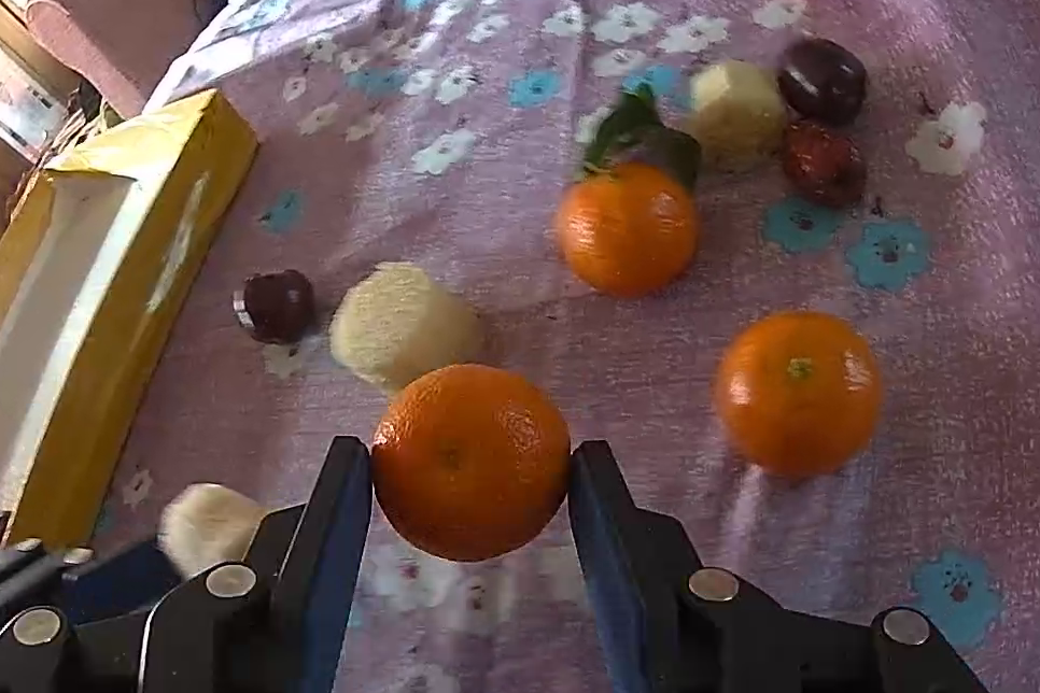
[request] In this image, which is closer: the fruit group near column 471, row 448 or the yellow box?
[reply] the fruit group
[request] What's the actual width across the fruit group near column 471, row 448?
[reply] 34 mm
[request] Calculate the distance from the yellow box near column 52, row 356 to the fruit group near column 471, row 448.
[reply] 348 mm
